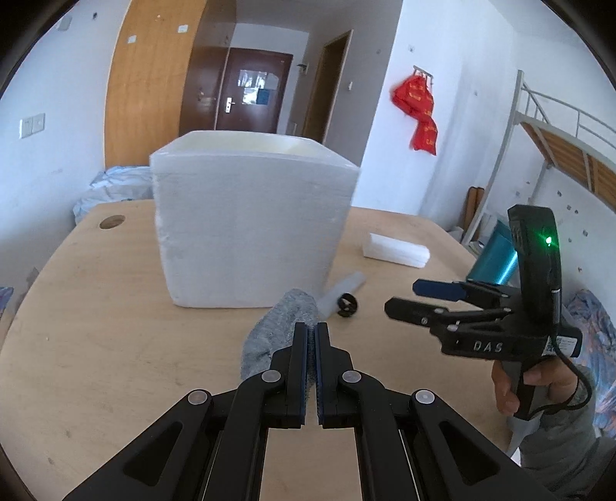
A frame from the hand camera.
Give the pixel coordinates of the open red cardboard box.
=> Can't see any open red cardboard box
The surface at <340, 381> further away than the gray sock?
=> Nope
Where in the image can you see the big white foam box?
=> <250, 227>
